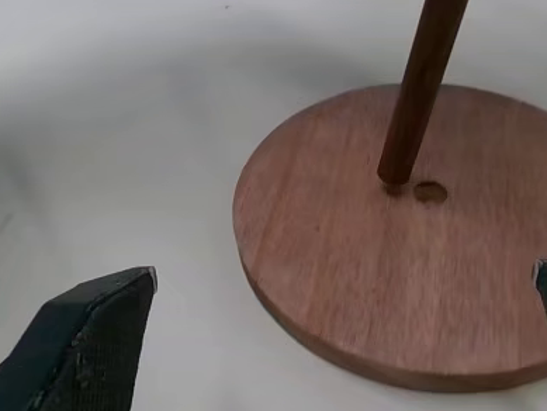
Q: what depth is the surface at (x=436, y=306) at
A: 0.157 m
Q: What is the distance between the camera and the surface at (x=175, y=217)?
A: 0.204 m
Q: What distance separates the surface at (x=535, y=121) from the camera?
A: 0.209 m
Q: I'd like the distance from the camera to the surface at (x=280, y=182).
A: 0.200 m
